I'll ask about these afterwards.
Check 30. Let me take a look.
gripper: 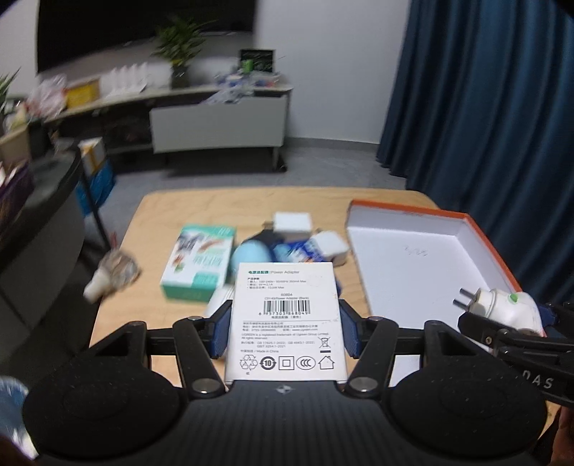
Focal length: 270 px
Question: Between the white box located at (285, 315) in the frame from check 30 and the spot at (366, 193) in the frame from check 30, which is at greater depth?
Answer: the spot at (366, 193) in the frame from check 30

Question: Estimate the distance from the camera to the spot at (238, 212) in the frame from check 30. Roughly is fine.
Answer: approx. 40 centimeters

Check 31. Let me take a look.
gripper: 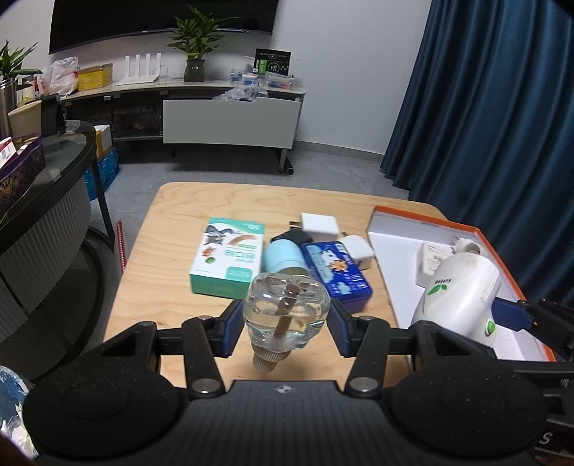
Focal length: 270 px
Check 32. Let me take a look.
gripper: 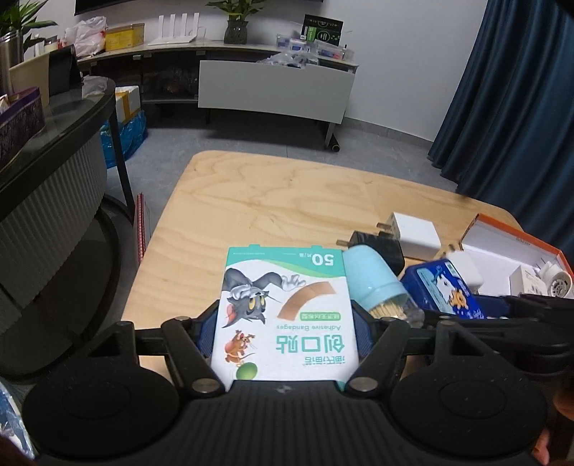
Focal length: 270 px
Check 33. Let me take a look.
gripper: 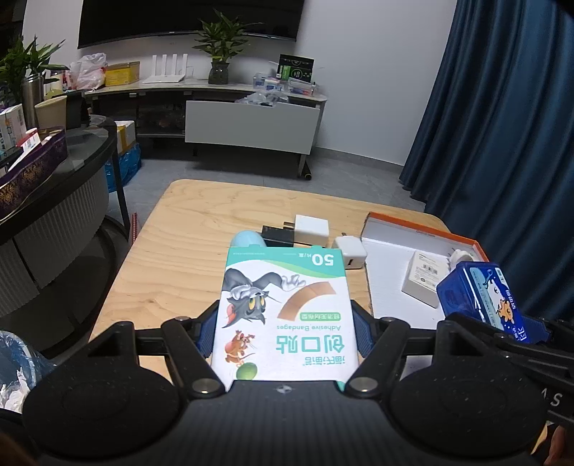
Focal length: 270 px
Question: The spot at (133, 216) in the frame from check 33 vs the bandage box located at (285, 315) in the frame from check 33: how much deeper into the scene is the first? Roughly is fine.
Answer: approx. 53 centimeters

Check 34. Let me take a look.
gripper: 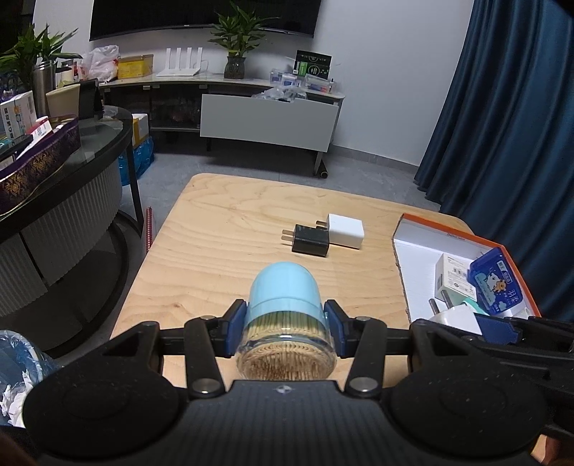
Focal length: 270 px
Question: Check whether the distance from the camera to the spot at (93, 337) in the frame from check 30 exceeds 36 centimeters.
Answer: no

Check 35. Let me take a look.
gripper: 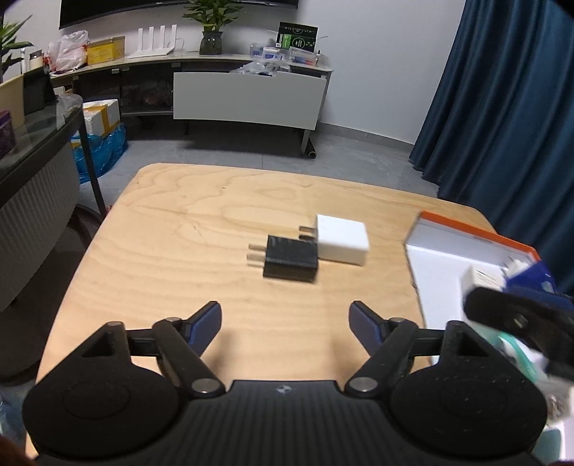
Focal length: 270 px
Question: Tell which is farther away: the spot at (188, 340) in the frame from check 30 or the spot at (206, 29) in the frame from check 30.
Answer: the spot at (206, 29) in the frame from check 30

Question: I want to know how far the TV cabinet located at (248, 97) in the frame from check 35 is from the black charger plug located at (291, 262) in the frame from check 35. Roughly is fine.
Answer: approx. 91 centimeters

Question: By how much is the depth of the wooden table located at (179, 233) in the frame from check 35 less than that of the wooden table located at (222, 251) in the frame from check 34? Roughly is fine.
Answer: 7 centimeters

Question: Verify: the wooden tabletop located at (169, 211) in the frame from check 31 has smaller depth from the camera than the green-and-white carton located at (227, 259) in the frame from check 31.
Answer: no

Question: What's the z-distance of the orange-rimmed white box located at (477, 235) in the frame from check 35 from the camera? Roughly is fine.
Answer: approx. 26 centimeters

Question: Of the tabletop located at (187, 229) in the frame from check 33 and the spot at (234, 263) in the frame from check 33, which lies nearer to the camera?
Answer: the spot at (234, 263) in the frame from check 33

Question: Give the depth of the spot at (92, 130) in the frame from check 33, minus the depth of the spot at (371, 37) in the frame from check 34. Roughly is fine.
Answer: -63 centimeters

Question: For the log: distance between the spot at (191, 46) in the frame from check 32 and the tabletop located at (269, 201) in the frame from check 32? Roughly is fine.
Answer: approx. 101 centimeters

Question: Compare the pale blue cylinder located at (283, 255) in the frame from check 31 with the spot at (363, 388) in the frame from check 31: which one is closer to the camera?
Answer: the spot at (363, 388) in the frame from check 31

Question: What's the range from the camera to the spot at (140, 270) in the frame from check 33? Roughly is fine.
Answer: approx. 29 centimeters

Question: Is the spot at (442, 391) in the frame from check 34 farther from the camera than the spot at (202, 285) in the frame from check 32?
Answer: no

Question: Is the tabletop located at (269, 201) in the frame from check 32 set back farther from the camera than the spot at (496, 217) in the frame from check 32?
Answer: no

